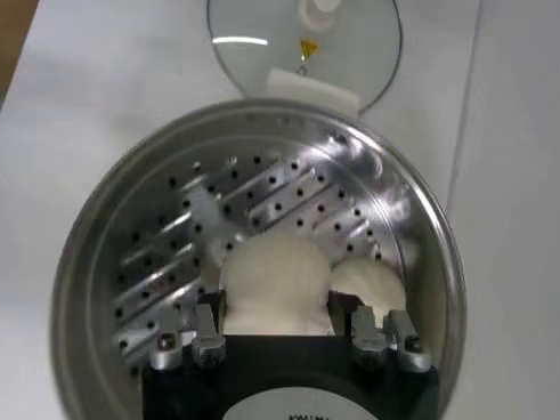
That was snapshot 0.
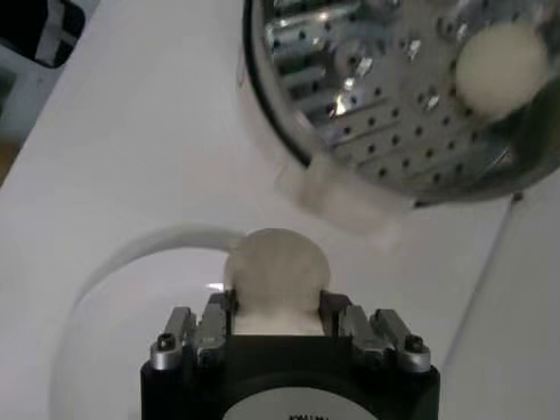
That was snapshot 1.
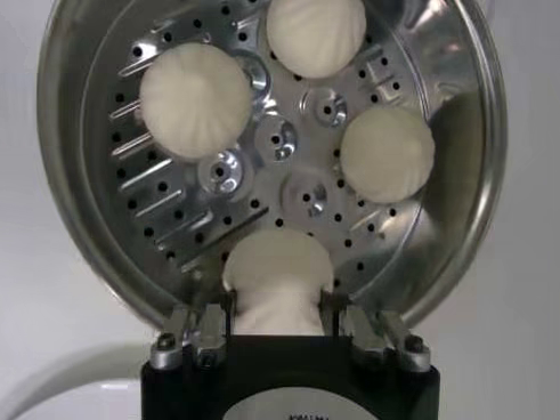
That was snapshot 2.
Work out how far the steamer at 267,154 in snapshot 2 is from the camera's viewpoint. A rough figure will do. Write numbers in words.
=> twelve inches
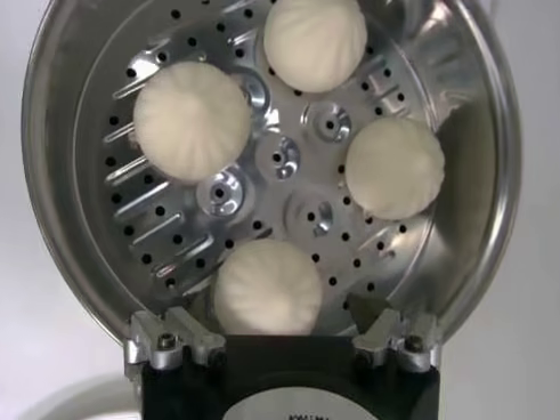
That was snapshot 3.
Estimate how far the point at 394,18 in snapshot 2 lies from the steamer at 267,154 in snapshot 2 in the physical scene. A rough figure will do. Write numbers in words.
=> six inches
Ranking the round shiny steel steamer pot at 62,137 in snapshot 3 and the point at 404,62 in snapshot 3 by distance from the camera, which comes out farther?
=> the point at 404,62 in snapshot 3
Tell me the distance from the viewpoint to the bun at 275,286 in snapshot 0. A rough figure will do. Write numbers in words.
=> nine inches
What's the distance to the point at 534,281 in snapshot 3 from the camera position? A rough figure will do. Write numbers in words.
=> twenty inches
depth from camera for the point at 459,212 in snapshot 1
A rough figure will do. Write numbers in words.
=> twenty-one inches
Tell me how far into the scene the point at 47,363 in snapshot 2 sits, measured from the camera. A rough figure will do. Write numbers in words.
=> fifteen inches
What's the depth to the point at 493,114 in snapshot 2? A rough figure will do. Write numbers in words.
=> eleven inches
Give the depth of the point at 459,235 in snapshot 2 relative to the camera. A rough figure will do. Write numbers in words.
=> eleven inches
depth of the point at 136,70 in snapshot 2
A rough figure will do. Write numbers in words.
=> ten inches
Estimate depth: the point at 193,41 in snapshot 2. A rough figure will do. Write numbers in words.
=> eleven inches
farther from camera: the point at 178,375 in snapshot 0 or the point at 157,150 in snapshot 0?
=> the point at 157,150 in snapshot 0
